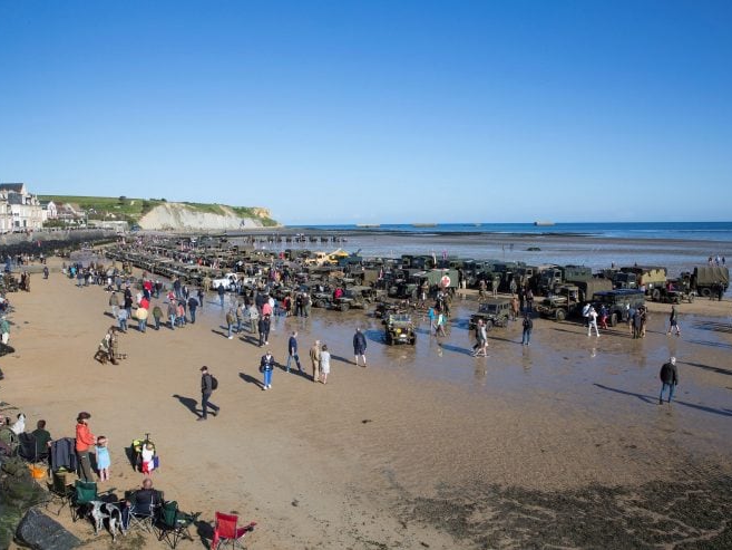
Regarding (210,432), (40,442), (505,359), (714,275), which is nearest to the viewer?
(40,442)

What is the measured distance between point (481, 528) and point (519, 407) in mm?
6171

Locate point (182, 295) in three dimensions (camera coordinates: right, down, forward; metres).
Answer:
(-10.79, 1.18, 32.99)

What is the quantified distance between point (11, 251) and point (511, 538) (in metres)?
72.4

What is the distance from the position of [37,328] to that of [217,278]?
1845cm

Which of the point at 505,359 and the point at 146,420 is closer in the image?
the point at 146,420

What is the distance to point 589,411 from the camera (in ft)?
46.4

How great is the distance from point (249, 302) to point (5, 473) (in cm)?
2118

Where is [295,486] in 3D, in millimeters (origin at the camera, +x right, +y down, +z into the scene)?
(-1230, 3707, 9850)

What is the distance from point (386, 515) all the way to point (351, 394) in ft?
21.1

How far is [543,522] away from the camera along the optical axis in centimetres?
879

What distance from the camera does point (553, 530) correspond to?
28.1 feet

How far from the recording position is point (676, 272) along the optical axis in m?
53.3

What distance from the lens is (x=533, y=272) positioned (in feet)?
132

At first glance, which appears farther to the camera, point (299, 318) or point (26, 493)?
point (299, 318)

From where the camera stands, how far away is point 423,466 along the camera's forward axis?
1071cm

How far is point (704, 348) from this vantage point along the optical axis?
21622 mm

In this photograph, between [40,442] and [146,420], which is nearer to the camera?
[40,442]

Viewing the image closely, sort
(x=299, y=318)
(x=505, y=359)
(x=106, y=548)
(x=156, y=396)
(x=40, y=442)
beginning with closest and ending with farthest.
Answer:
(x=106, y=548) → (x=40, y=442) → (x=156, y=396) → (x=505, y=359) → (x=299, y=318)

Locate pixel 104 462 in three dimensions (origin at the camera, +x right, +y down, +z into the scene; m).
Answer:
(-4.64, 3.32, 9.95)

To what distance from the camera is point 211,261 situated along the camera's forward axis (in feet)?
201

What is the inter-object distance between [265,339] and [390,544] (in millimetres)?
14569

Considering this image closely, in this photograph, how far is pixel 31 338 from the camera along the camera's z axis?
2174cm
